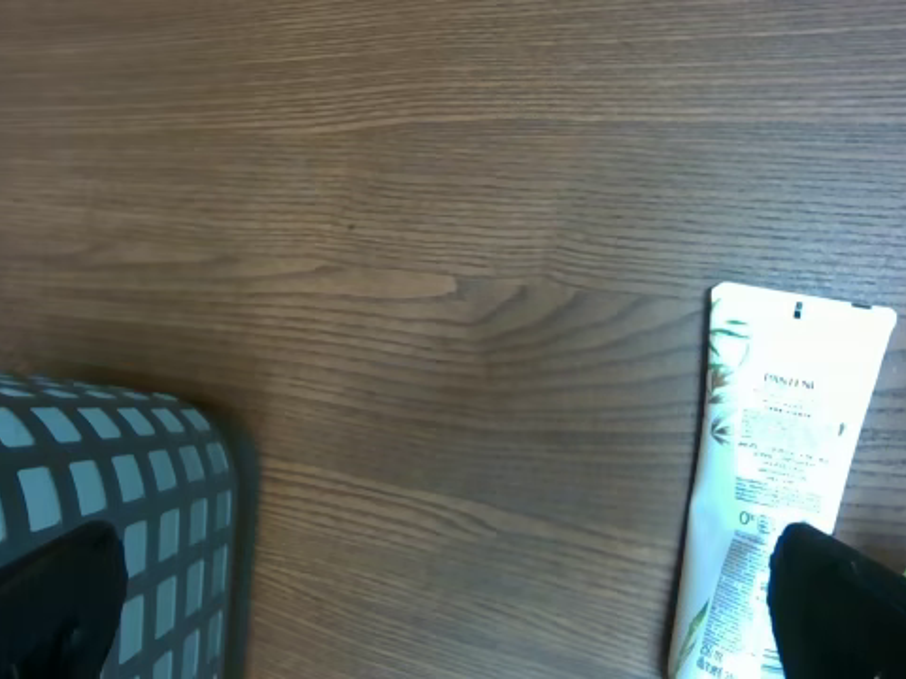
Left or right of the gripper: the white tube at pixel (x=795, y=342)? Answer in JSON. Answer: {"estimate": "right"}
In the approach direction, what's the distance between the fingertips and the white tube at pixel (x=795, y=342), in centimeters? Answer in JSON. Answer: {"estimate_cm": 18.1}
